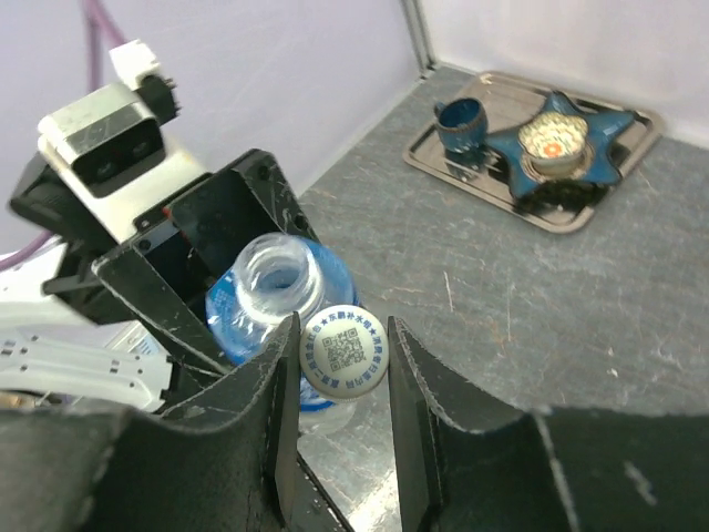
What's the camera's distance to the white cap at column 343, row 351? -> 4.9 inches
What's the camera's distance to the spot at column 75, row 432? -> 1.3 inches
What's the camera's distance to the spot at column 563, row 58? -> 28.0 inches
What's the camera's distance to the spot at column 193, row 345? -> 8.2 inches
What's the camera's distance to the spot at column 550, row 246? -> 24.2 inches
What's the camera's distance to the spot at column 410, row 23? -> 35.0 inches
